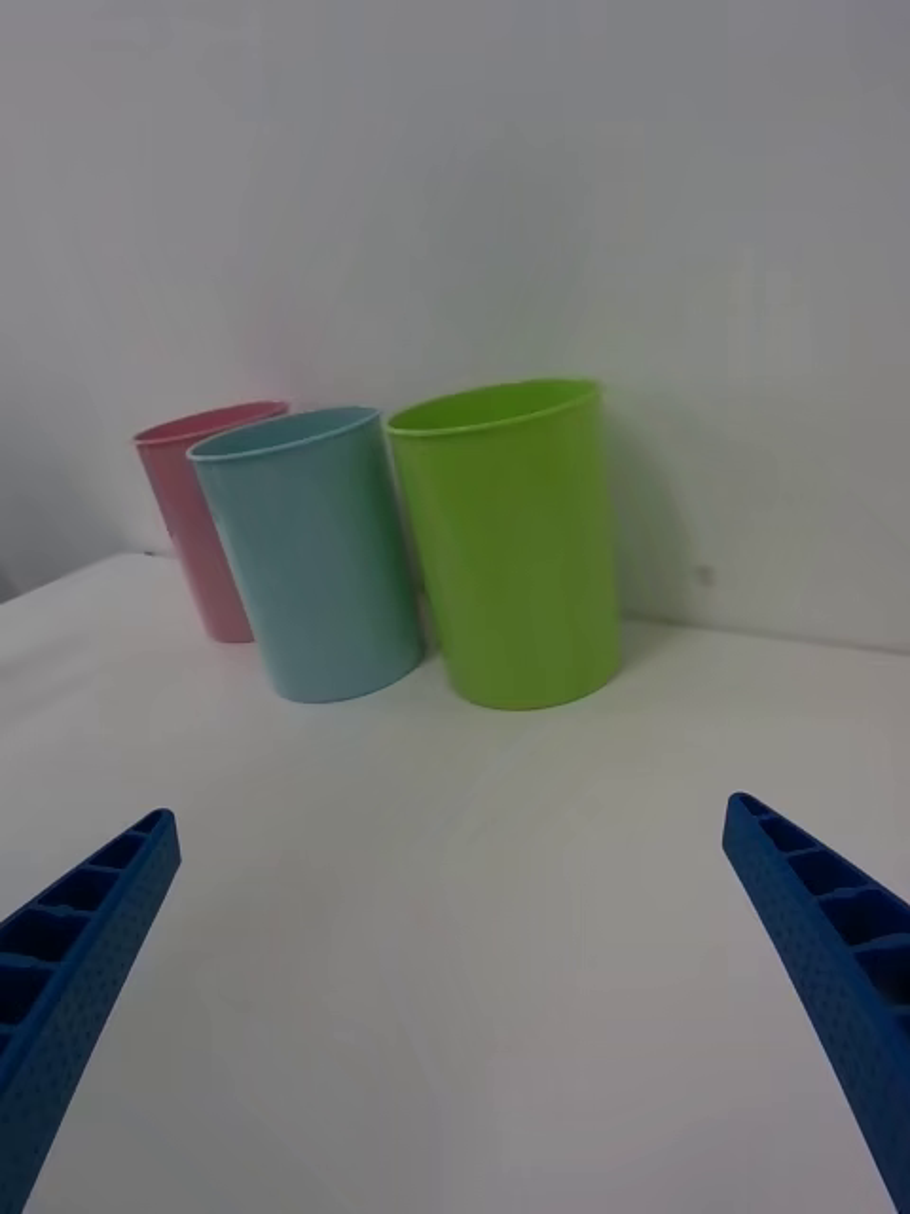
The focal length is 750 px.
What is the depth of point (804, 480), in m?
0.503
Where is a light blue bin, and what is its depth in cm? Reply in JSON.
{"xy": [311, 533], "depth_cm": 55.5}
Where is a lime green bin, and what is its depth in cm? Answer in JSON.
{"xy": [510, 516], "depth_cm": 48.2}
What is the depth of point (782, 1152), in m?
0.278
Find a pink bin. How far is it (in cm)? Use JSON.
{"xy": [162, 452], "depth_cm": 68.1}
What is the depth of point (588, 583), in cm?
52.2
